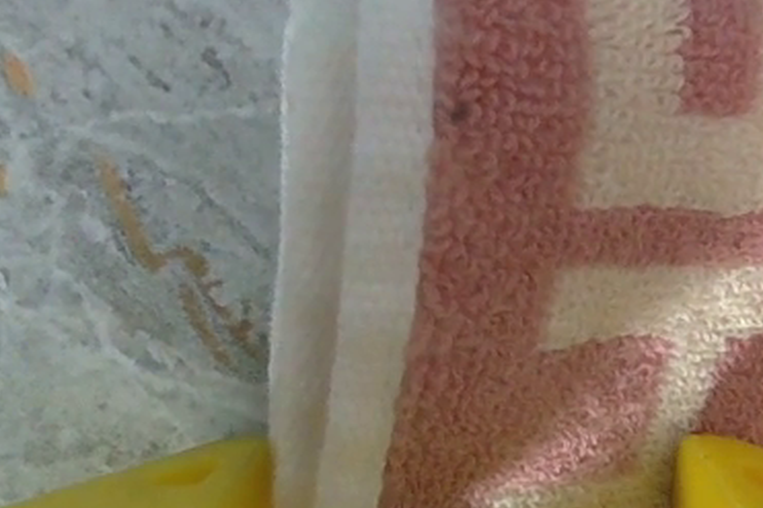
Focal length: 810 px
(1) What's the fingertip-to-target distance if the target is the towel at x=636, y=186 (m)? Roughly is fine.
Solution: 0.04 m.
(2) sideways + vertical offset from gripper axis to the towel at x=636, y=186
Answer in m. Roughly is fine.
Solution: Right 0.02 m, up 0.04 m.
